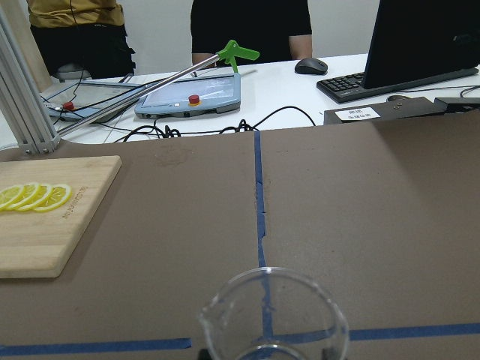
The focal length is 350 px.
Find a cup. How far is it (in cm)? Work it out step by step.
Position in the image: (271, 313)
Edge pixels: (199, 313), (341, 313)
Span in pixels = 341 − 199 = 142 px
True span ≈ 13.5 cm
Depth = focal length × true span / span in pixels = 350 × 13.5 / 142 = 33.3 cm
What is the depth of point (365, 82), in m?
0.653
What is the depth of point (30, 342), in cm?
33.9
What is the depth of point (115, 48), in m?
1.411
